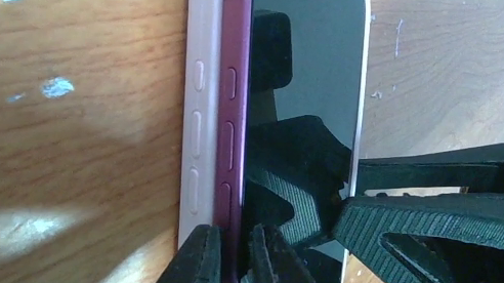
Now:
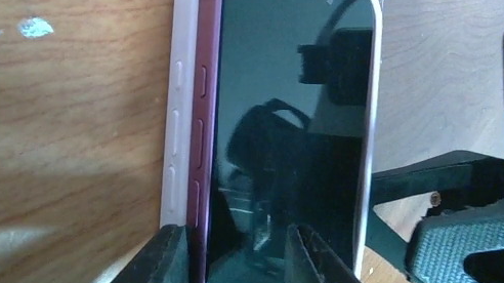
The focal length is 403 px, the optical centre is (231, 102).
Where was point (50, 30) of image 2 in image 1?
[71, 88]
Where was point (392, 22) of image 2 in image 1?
[407, 46]
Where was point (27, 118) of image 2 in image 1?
[46, 177]
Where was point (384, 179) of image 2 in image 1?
moved
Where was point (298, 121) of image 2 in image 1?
moved
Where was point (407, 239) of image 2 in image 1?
hidden
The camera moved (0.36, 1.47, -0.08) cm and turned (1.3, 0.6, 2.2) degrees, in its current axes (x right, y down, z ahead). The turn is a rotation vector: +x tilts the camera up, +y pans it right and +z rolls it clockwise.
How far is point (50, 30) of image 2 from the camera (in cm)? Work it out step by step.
Match in image 1: (71, 88)
Lens distortion: small
Corrected for the turn = (71, 88) rotated by (-1.3, -0.6, -2.2) degrees = (66, 103)
Parallax in y = 103 - 30 = 73 px
Pixels from centre = 103 - 102 = 1 px
Depth = (focal length * move down - pixels from centre * move ahead) / parallax = (403 * 1.47 - 1 * (-0.08)) / 73 = (592.41 - (-0.08)) / 73 = 592.49 / 73 = 8.1 cm
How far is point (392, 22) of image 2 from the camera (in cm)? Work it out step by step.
Match in image 1: (407, 46)
Lens distortion: small
Corrected for the turn = (407, 46) rotated by (-1.3, -0.6, -2.2) degrees = (399, 49)
Parallax in y = 49 - 22 = 27 px
Pixels from centre = 49 - 102 = -53 px
Depth = (focal length * move down - pixels from centre * move ahead) / parallax = (403 * 1.47 - (-53) * (-0.08)) / 27 = (592.41 - 4.24) / 27 = 588.17 / 27 = 21.8 cm
